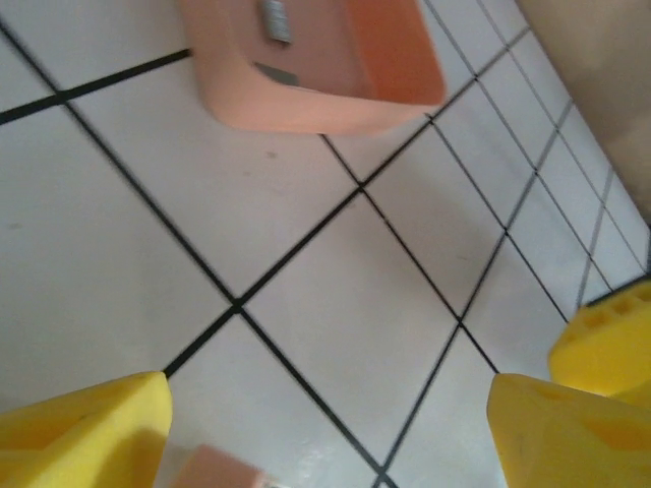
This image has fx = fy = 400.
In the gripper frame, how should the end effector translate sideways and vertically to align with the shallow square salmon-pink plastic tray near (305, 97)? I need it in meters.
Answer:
0.009 to the left, 0.055 up
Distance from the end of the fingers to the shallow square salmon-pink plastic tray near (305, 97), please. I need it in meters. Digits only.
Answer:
0.113
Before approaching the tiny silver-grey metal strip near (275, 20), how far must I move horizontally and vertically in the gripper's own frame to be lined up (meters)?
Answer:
0.028 to the left, 0.085 up
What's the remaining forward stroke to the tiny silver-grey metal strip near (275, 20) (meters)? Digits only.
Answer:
0.172
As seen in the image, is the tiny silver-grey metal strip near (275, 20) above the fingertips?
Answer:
yes
